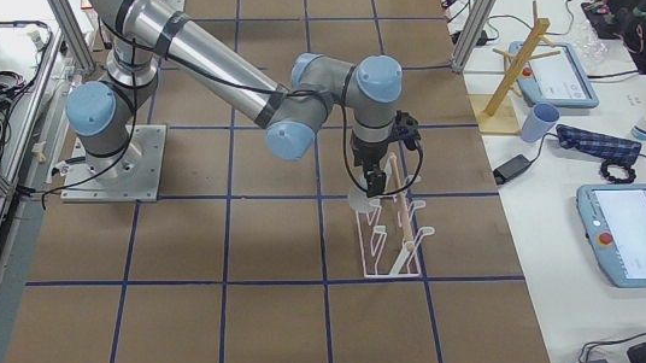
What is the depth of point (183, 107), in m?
1.334
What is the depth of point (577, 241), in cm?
118.8
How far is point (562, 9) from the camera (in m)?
1.683
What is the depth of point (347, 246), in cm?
110.6
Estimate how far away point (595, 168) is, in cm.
130.8
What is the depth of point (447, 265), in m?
1.077
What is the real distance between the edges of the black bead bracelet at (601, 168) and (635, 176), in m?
0.096
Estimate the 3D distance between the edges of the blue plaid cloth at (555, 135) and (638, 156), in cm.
23.6
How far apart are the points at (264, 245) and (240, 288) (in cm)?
12.8
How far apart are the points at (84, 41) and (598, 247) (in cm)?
152.9
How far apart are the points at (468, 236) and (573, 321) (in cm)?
31.8
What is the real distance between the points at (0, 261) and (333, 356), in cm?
165.3
